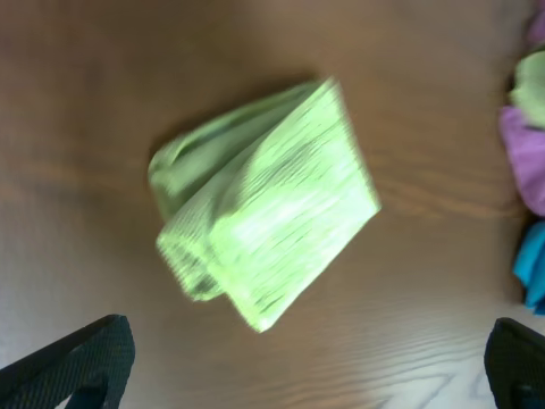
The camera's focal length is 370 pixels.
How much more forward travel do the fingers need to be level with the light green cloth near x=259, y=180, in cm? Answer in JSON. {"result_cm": 13.7}
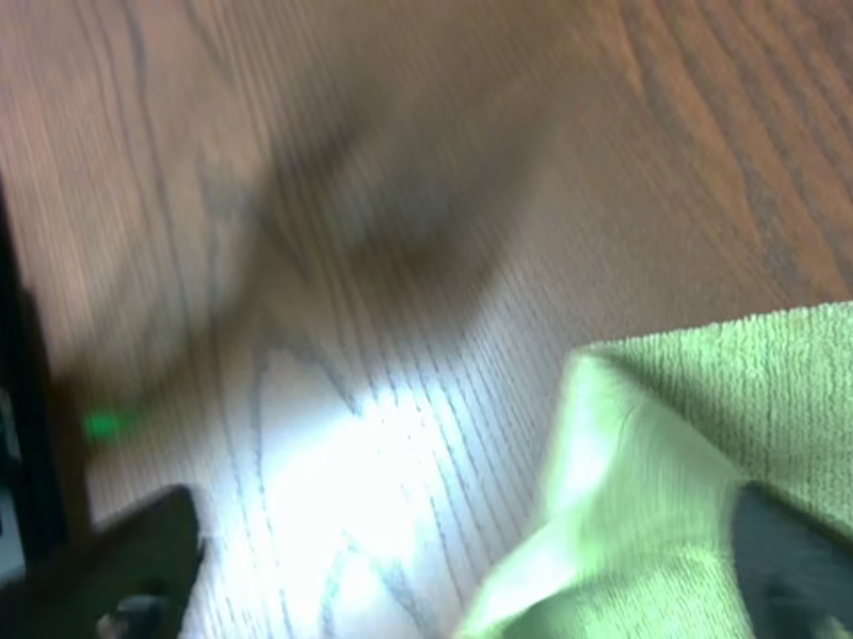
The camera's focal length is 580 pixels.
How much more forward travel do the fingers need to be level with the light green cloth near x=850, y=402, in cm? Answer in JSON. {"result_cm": 10.4}
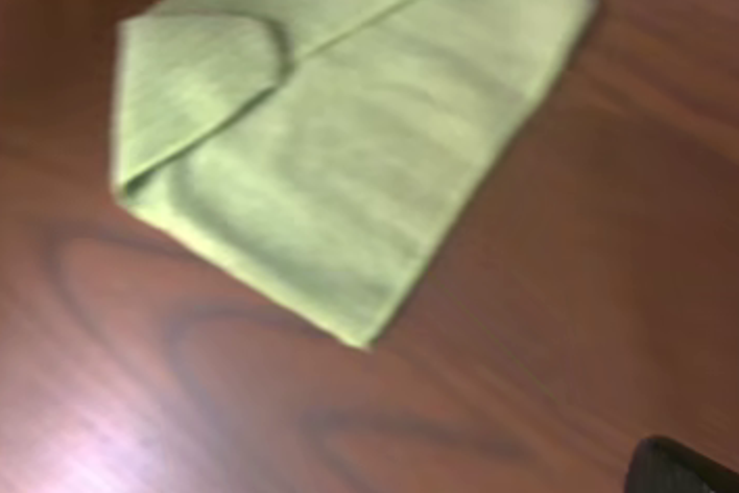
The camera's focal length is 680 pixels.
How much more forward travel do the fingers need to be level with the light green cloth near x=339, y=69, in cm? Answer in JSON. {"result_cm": 33.2}
